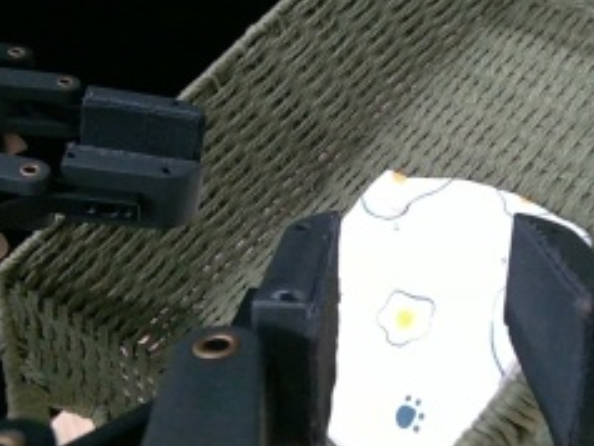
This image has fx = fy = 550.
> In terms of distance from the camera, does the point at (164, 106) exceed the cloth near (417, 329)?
No.
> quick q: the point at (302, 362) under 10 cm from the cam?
Yes.
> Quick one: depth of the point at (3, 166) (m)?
0.163
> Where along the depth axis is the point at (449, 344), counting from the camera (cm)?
25.4
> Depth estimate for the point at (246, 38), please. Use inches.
12.7
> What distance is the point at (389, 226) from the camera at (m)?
0.308
